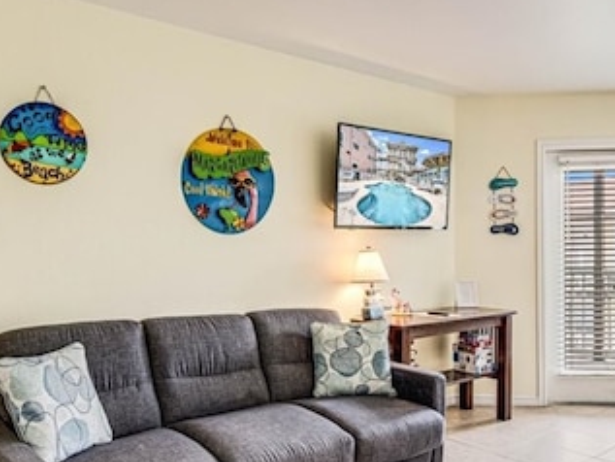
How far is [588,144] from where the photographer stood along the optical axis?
457 centimetres

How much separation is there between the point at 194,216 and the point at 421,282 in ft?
6.40

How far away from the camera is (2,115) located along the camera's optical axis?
8.62 ft

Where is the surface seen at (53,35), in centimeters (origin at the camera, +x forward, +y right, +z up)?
(278, -117, 89)

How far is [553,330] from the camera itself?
4603mm

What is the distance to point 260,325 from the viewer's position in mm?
3159

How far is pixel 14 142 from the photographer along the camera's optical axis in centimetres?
264

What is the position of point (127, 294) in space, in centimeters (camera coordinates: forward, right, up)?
(296, -90, -32)

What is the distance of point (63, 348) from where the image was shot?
95.9 inches

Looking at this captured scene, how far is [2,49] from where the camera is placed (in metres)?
2.64

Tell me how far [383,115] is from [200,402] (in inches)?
94.5

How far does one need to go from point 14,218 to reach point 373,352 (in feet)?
6.11

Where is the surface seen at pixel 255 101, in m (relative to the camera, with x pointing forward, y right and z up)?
(3.51, -0.31, 0.74)

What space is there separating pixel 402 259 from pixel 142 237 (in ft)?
6.58

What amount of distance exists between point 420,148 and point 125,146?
2092 millimetres

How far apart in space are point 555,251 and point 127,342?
3.39 m

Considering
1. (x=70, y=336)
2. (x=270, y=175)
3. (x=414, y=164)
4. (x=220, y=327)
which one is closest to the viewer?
(x=70, y=336)

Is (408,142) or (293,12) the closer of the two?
(293,12)

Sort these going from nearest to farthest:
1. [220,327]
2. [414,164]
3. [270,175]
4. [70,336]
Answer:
[70,336] < [220,327] < [270,175] < [414,164]

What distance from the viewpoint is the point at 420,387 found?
3.01 m

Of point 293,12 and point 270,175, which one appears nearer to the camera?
point 293,12

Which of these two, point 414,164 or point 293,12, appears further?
point 414,164

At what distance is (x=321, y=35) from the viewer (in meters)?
3.33
